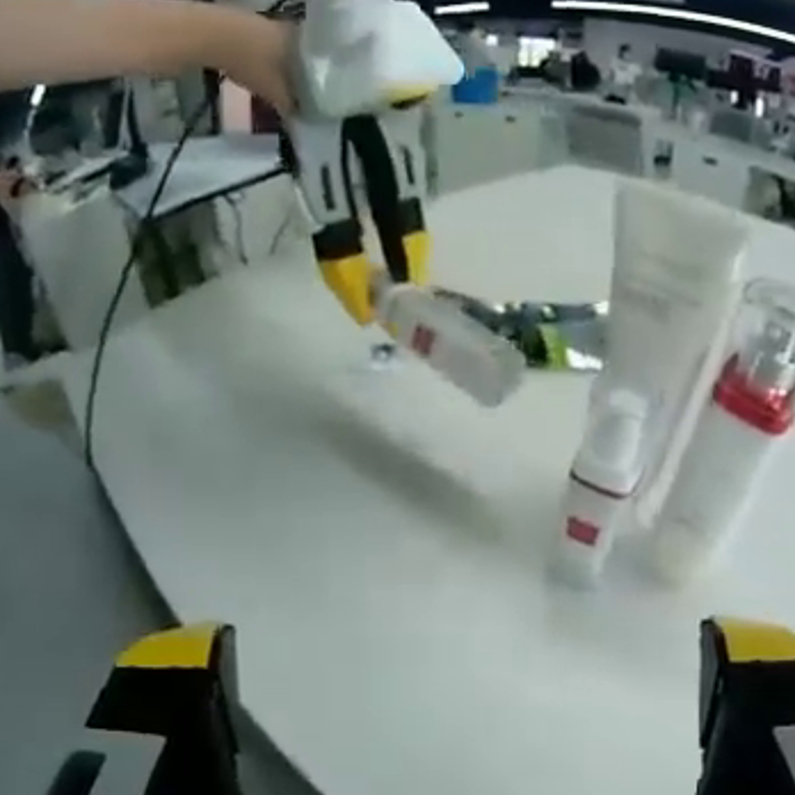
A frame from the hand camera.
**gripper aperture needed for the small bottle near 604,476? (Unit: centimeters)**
2.6 cm, roughly.

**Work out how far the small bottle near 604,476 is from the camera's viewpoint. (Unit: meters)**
It's roughly 0.190 m from the lens.

